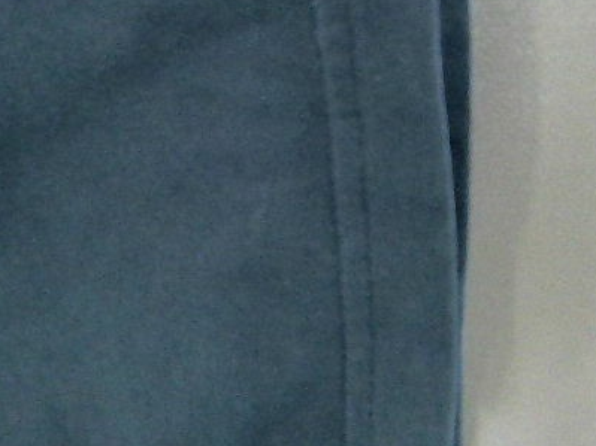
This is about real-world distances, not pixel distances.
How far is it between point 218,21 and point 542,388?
0.098 m

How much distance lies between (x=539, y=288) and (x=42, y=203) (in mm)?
100

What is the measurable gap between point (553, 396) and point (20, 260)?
11.1 cm

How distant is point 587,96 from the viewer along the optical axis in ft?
0.445

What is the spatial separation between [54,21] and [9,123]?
0.022 metres

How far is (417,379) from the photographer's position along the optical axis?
13.9cm

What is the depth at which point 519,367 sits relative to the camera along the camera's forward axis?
0.146m

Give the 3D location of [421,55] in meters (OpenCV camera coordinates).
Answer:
(0.022, -0.030, 0.124)

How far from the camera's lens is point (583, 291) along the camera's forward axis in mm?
144

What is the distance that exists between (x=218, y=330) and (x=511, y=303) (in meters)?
0.058

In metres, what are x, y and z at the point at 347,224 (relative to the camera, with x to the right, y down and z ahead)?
(0.009, 0.000, 0.132)

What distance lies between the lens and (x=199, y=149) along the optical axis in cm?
12.9

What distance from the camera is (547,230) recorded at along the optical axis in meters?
0.140

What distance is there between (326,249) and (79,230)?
4.9 cm

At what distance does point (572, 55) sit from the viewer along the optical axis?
13.4 centimetres

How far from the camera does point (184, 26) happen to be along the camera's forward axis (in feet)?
0.404

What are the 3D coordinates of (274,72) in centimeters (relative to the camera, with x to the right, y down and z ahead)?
(-0.4, -2.8, 12.6)

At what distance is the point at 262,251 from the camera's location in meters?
0.133
